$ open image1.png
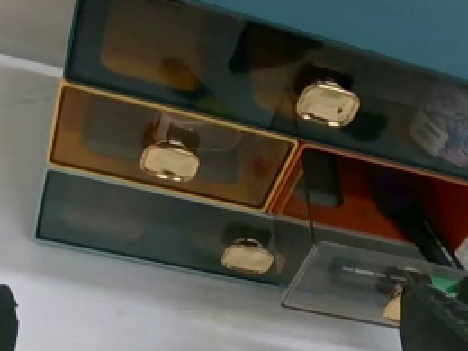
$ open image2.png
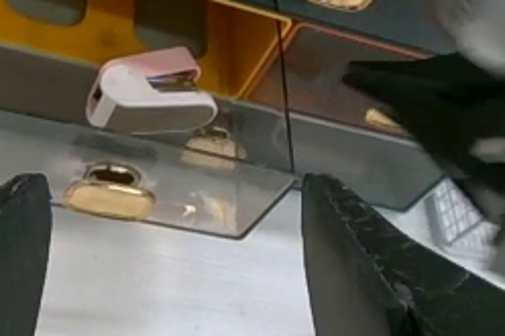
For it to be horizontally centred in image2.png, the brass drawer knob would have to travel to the right.
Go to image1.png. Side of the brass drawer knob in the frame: right.
